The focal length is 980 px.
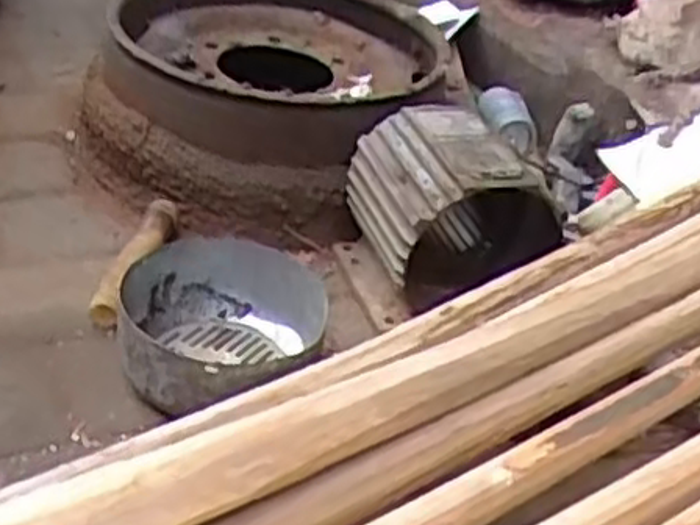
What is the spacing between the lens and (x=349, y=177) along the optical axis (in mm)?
1028

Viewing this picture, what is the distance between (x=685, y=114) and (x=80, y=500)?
2.691 feet

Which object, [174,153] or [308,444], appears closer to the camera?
[308,444]

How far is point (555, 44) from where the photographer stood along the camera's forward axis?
1.300 m

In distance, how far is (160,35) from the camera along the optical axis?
1.256 meters

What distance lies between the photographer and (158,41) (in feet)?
4.050

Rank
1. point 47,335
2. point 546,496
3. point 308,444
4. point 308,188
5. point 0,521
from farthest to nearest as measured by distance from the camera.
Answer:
point 308,188 > point 47,335 > point 546,496 > point 308,444 > point 0,521

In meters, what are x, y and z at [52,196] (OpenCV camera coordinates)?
(-0.342, -0.076, 1.109)

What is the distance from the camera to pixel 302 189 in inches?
41.22

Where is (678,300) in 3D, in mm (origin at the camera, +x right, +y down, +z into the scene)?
(264, 31, 813)

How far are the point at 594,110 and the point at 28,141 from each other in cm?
68.9

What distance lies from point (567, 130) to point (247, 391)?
63.0 centimetres

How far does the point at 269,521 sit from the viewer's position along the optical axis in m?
0.633

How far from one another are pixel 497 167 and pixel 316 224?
0.235 m

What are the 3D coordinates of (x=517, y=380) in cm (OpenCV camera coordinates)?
(12.3, 8.6, 73.3)

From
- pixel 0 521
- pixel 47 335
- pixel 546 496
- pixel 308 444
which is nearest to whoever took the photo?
pixel 0 521

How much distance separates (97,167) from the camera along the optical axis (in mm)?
1122

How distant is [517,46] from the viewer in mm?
1366

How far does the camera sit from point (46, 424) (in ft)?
2.552

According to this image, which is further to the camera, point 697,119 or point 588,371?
point 697,119

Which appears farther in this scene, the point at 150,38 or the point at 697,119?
the point at 150,38

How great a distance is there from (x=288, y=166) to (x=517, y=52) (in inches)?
19.13

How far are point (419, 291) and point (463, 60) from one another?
0.481 m
